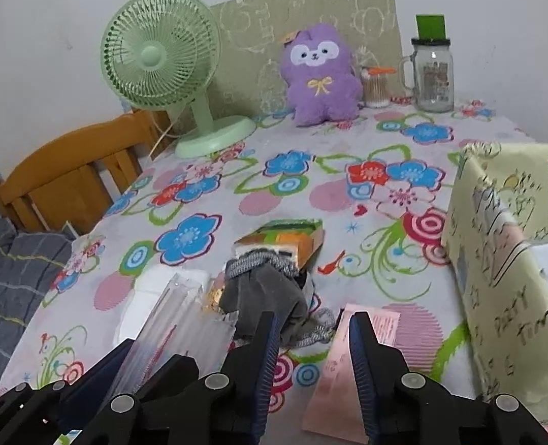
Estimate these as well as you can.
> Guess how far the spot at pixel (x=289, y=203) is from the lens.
roughly 351 mm
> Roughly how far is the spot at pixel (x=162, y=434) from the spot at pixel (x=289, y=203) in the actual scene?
roughly 301 mm
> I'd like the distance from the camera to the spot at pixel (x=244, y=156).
roughly 507 mm
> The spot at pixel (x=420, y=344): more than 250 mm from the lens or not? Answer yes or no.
no
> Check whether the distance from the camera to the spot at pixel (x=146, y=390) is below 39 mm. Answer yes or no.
no
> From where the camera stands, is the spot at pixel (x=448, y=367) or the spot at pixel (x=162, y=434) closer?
the spot at pixel (x=162, y=434)
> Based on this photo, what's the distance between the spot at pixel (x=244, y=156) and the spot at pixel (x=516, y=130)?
roughly 459 mm
